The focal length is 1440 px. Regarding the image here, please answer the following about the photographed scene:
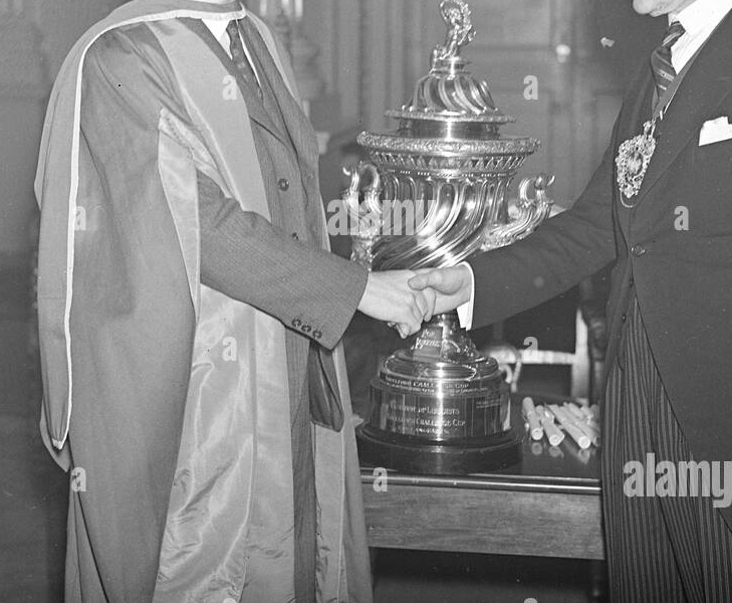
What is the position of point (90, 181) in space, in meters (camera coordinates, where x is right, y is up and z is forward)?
(-0.49, 0.21, 2.54)

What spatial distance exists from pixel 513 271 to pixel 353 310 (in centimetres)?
49

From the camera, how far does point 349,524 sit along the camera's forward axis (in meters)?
2.75

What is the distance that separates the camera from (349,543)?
275cm

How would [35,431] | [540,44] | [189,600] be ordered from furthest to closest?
[540,44] > [35,431] > [189,600]

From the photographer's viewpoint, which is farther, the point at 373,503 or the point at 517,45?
the point at 517,45

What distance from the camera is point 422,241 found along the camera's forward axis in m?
3.01

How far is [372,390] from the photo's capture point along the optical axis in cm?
320

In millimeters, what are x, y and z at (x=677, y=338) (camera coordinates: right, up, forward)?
(532, -63, 2454)

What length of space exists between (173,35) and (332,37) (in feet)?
14.2

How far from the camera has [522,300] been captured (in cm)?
298

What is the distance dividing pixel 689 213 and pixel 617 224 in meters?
0.22

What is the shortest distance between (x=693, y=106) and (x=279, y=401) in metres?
0.89

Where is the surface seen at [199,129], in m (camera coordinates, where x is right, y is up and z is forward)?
(-0.29, 0.30, 2.54)

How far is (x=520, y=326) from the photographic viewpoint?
4.72 meters

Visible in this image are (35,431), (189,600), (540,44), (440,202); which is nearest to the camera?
(189,600)

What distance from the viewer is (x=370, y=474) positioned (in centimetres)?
294

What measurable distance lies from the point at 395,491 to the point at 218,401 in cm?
53

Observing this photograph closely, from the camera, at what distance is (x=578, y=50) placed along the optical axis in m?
6.71

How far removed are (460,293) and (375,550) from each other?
144 centimetres

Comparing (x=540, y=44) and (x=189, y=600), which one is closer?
(x=189, y=600)

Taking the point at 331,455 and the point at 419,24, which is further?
the point at 419,24

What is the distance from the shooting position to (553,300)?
4565mm
